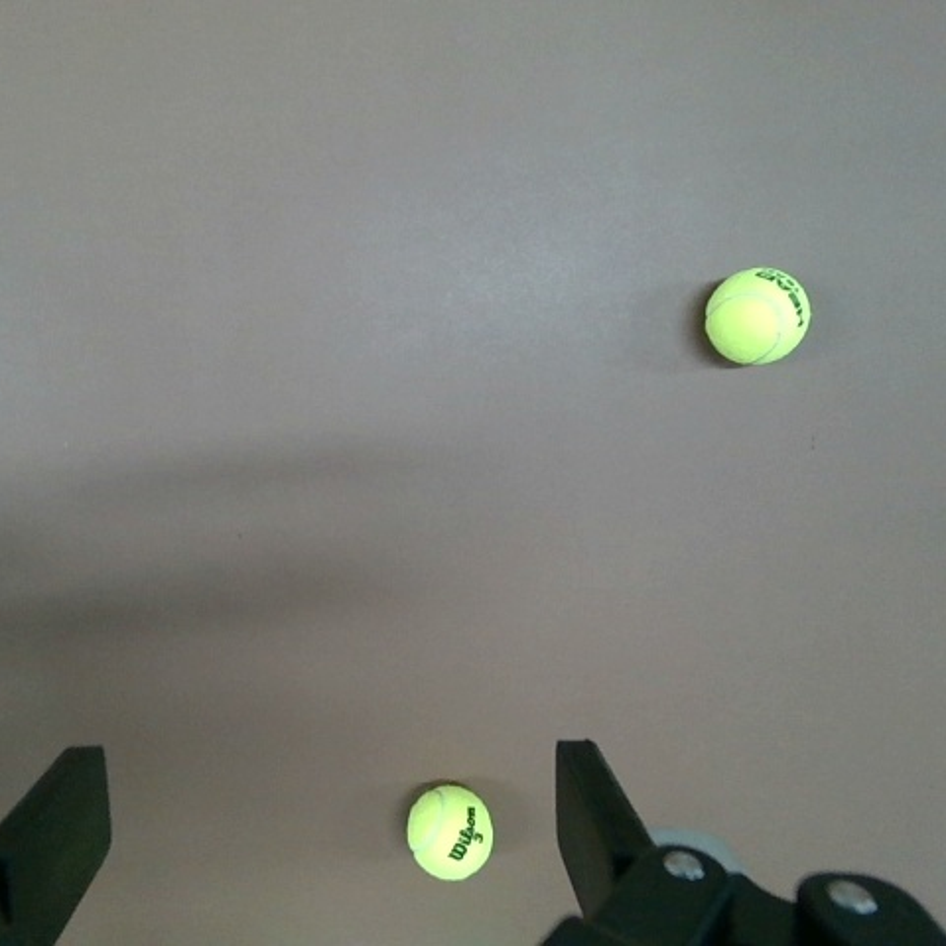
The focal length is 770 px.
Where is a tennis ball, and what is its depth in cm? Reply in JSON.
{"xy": [757, 310], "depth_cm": 51.6}
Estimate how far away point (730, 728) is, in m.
0.621
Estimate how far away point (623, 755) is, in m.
0.627
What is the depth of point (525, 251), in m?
0.565
